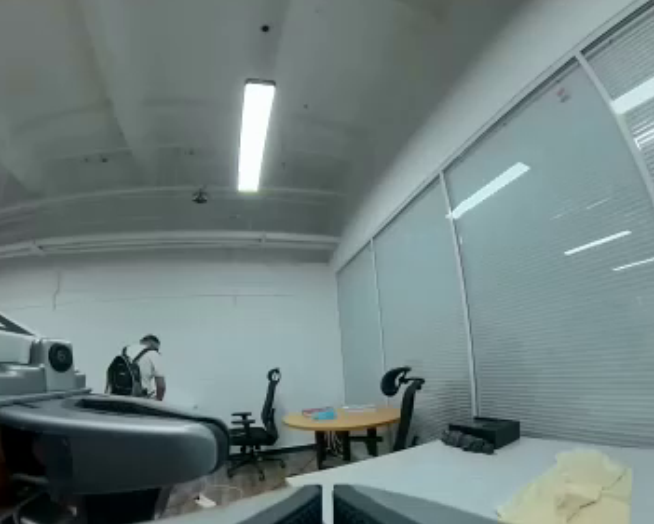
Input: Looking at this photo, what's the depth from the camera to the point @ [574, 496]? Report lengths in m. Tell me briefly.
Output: Looks like 0.34 m.
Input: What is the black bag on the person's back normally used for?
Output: It is normally used for carrying belongings on the back.
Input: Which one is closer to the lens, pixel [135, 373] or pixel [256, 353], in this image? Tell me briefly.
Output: Pixel [135, 373] is in front.
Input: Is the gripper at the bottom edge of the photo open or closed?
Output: The gripper looks closed or nearly closed, with its two dark fingertips close together.
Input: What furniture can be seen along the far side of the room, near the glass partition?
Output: There is a round wooden table with two black office chairs beside it.
